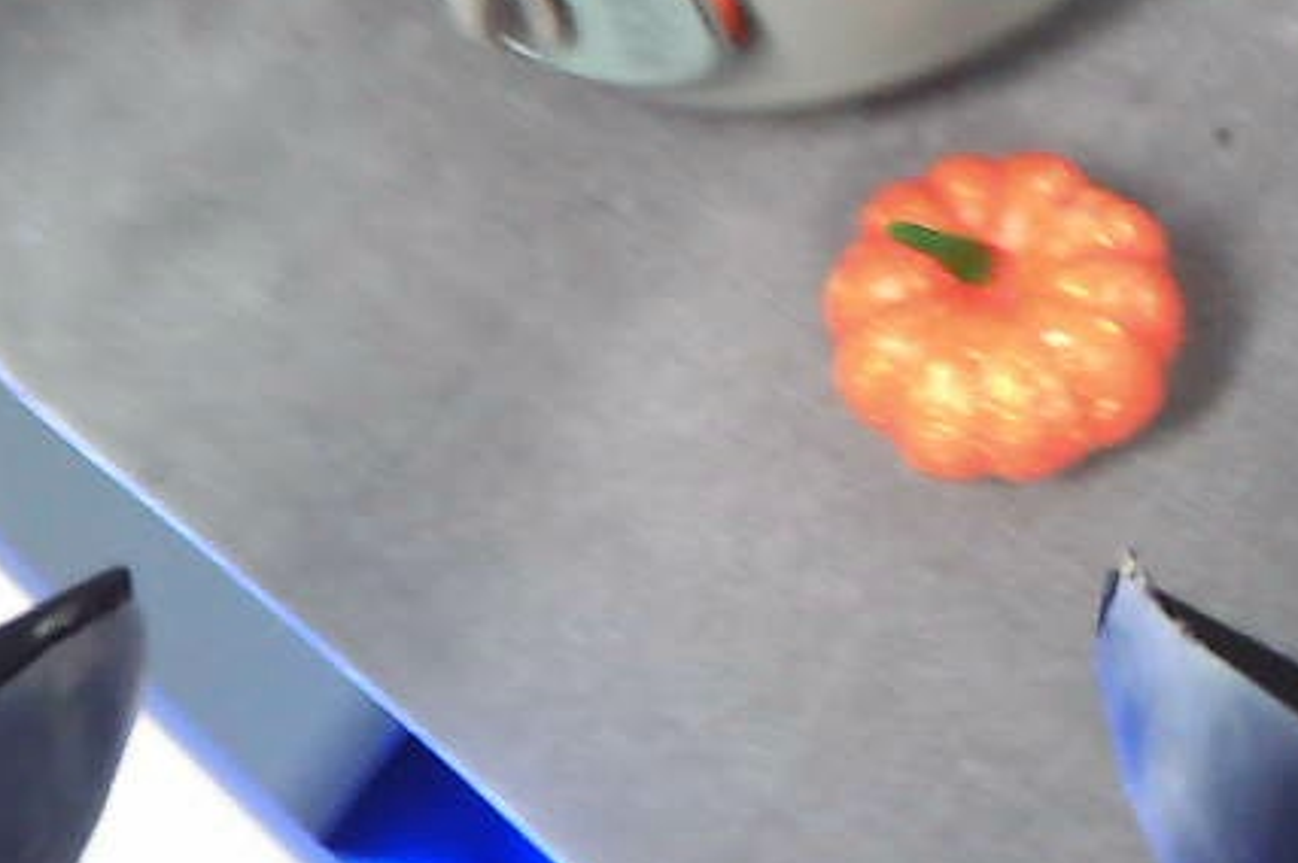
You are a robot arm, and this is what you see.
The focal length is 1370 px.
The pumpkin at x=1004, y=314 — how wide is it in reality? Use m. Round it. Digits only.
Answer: 0.08
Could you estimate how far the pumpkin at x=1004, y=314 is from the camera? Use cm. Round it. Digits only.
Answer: 31
